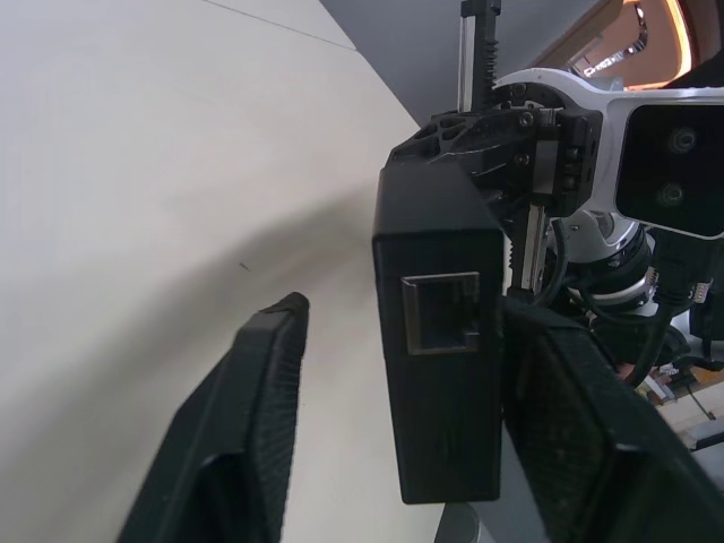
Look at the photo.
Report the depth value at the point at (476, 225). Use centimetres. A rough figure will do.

Roughly 7 cm.

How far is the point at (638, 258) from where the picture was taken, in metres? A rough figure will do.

Roughly 0.28 m.

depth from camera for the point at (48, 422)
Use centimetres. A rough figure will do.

Roughly 13 cm.

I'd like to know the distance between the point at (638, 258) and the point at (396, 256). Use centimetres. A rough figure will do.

Roughly 27 cm.

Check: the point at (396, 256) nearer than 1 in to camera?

No.

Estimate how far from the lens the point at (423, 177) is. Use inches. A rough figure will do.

Roughly 4 in.

